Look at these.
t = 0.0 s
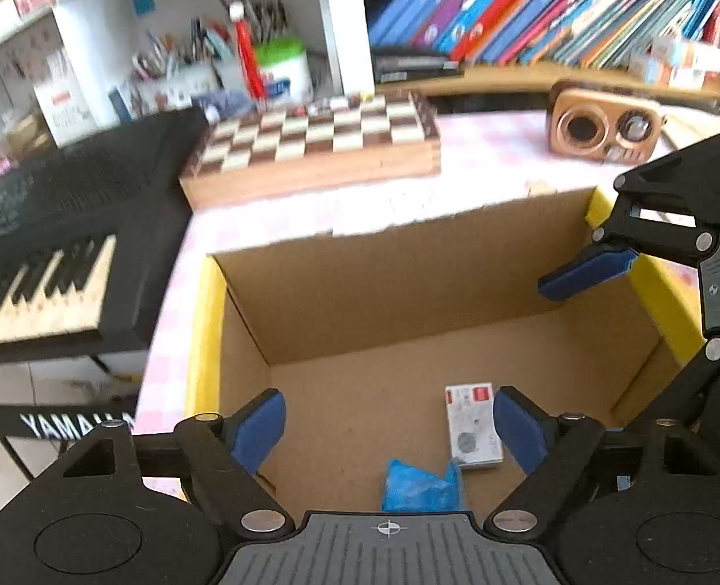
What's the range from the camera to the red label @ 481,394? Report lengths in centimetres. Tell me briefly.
Looks like 26 cm.
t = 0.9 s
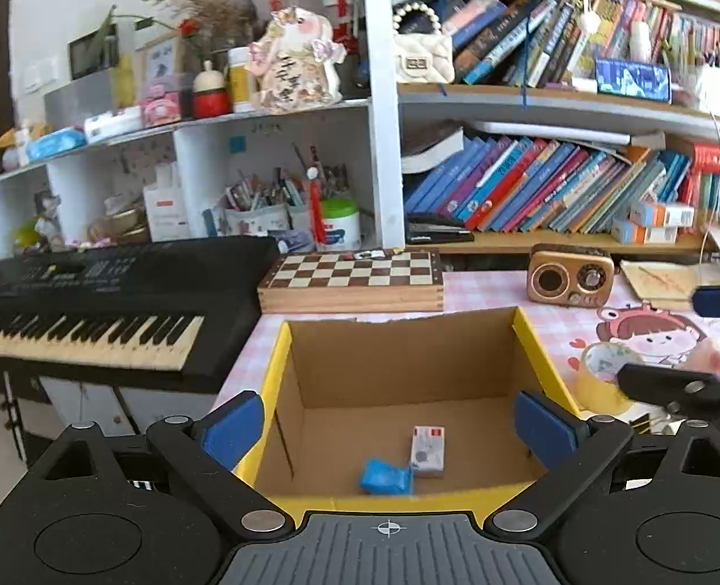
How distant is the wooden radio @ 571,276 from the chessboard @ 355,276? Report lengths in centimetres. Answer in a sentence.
It comes to 33 cm.
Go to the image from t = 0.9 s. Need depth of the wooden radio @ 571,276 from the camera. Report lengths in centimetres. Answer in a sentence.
I'd say 59 cm.
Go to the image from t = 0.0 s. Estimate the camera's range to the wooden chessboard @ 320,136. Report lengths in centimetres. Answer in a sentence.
Its depth is about 45 cm.
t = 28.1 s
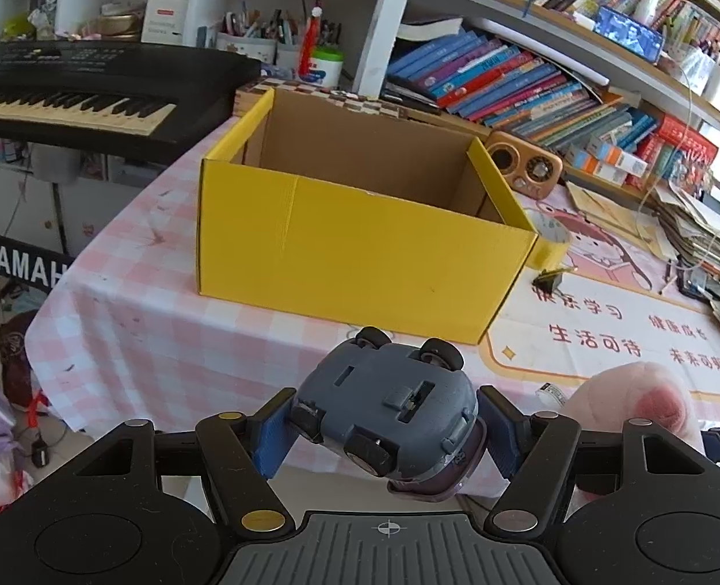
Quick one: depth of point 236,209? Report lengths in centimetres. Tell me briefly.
Estimated at 28 cm.
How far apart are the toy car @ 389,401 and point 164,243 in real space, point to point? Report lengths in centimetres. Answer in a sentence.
I get 32 cm.
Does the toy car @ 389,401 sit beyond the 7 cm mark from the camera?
yes
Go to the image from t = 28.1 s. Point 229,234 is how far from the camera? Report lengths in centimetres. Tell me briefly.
About 29 cm.
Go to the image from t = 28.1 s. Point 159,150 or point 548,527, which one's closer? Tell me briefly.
point 548,527
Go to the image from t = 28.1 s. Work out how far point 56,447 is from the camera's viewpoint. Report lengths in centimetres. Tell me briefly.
Estimated at 82 cm.
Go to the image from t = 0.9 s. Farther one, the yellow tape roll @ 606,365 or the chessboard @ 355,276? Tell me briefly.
The chessboard, by depth.
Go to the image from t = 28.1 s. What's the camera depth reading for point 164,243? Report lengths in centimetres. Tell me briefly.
About 36 cm.
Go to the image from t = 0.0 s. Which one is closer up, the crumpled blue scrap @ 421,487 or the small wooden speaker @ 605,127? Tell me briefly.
Should be the crumpled blue scrap.
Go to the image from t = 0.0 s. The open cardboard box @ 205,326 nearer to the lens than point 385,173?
yes
